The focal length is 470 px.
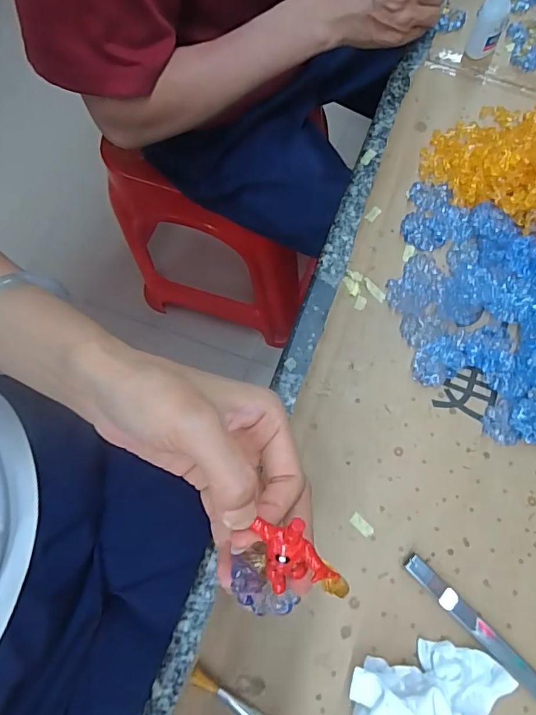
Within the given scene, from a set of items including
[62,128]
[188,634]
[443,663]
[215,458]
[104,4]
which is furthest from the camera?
[62,128]

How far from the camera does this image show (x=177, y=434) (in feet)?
0.674

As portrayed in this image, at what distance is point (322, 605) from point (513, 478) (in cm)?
15.8

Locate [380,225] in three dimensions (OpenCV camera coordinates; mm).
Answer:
(97, -113, 379)

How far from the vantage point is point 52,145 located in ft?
5.849

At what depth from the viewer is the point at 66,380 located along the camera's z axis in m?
0.252

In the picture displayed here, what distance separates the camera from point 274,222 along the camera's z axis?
22.38 inches

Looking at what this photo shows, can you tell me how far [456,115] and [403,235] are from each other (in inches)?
5.38

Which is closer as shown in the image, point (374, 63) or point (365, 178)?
point (365, 178)

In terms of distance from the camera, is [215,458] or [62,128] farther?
[62,128]

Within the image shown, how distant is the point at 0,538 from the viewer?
0.351m

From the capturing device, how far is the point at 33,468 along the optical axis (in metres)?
0.387

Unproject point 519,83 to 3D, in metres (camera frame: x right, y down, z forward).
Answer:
(0.244, -0.265, 0.405)

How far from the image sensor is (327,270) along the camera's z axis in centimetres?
37.8

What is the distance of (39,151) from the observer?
1775mm

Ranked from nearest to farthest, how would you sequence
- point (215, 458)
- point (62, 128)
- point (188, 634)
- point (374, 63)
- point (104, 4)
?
1. point (215, 458)
2. point (188, 634)
3. point (104, 4)
4. point (374, 63)
5. point (62, 128)

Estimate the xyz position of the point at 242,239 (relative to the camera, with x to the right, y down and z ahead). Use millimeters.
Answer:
(-37, -194, 754)

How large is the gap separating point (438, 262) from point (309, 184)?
22.2cm

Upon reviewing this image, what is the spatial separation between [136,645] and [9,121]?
6.114 ft

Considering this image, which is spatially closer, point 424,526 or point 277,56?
point 424,526

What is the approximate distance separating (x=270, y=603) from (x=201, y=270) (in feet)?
3.341

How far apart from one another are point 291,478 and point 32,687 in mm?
306

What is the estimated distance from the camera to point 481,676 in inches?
11.37
